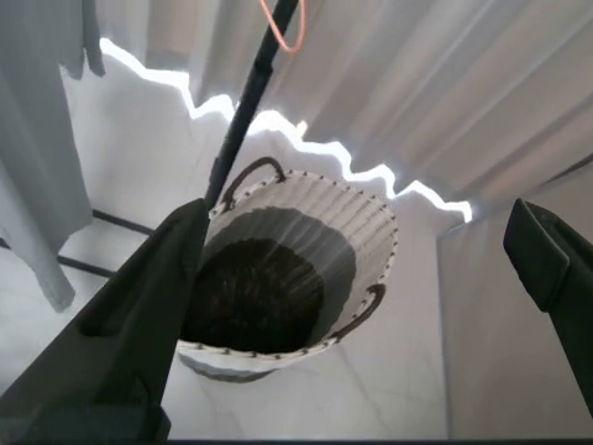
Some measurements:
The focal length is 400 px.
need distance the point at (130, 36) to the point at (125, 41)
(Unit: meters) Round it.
I'd say 0.03 meters.

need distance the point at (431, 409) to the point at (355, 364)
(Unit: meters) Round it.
I'd say 0.29 meters.

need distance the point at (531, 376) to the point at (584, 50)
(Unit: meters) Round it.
I'd say 0.88 meters.

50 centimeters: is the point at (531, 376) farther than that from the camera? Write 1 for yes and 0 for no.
1

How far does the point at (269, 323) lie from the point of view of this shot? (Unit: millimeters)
Its depth is about 1099 millimeters.

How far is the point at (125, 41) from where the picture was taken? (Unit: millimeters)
1283 millimeters or so.

